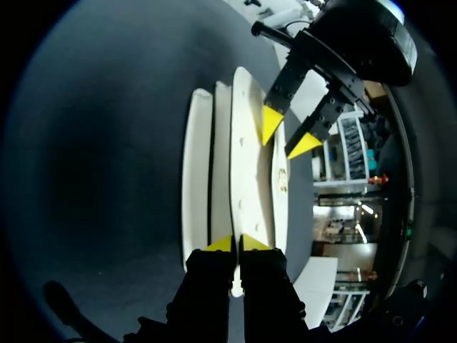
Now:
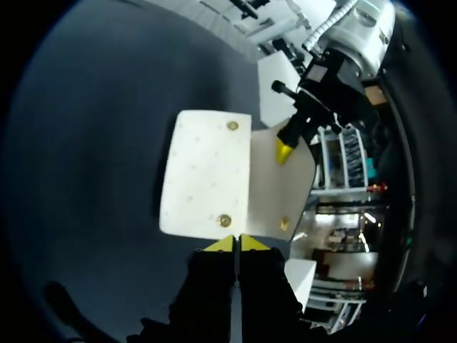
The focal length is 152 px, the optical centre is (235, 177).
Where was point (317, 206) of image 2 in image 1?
[319, 198]
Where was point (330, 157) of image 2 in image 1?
[329, 149]
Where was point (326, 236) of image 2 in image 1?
[324, 227]
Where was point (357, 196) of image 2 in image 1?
[357, 187]
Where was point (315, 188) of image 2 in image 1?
[316, 180]
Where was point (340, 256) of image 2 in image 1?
[338, 248]
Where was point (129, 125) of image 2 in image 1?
[132, 78]
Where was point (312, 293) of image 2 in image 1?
hidden
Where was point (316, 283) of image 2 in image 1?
hidden
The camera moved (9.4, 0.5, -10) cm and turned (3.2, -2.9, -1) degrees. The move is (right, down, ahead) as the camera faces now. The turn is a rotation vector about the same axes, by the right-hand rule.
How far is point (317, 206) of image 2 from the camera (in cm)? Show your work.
Match in image 1: (319, 198)
Lens distortion: too large to triangulate
Estimated depth ≈ 235.5 cm
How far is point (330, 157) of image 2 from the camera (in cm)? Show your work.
Match in image 1: (329, 149)
Lens distortion: too large to triangulate
Estimated depth ≈ 239.2 cm
